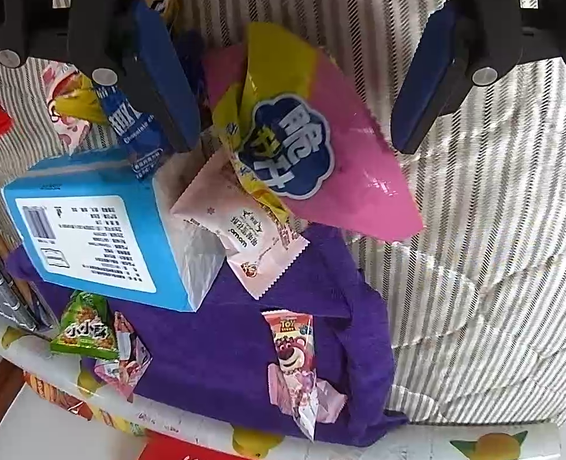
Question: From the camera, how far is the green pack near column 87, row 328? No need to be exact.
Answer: About 29 centimeters

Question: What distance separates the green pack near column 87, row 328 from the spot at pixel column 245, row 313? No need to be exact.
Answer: About 16 centimeters

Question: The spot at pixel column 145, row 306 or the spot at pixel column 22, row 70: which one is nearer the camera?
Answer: The spot at pixel column 22, row 70

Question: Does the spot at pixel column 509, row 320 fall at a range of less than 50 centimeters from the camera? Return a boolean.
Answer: True

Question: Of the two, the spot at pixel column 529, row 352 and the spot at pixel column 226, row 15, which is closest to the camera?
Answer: The spot at pixel column 226, row 15

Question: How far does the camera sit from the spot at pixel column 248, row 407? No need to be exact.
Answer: About 34 centimeters

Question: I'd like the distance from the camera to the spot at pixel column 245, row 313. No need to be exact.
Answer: About 27 centimeters

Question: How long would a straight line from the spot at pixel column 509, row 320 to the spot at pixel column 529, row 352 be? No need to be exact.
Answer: About 5 centimeters

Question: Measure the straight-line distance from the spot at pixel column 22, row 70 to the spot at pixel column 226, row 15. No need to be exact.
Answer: About 18 centimeters

